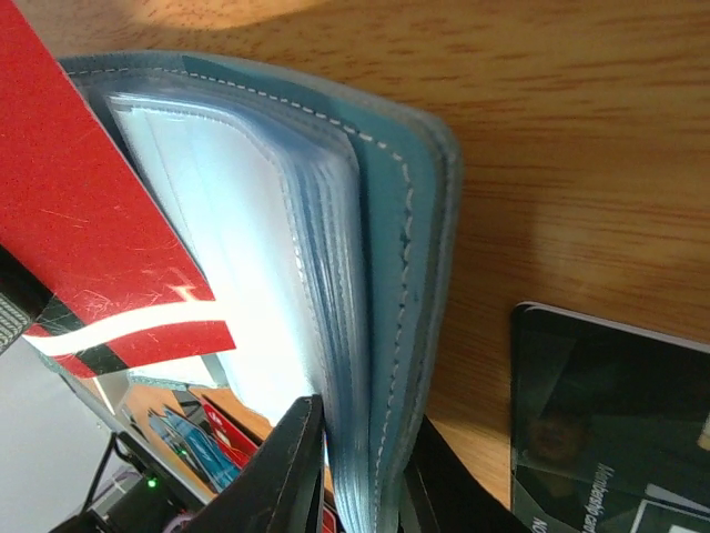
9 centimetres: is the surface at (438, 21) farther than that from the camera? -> no
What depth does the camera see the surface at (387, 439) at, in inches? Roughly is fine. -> about 3 inches
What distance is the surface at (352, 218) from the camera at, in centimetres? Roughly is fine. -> about 6 centimetres
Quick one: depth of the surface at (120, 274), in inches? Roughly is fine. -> about 4 inches
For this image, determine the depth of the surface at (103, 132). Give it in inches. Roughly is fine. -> about 3 inches
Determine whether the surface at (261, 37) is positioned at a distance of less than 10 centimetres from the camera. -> yes
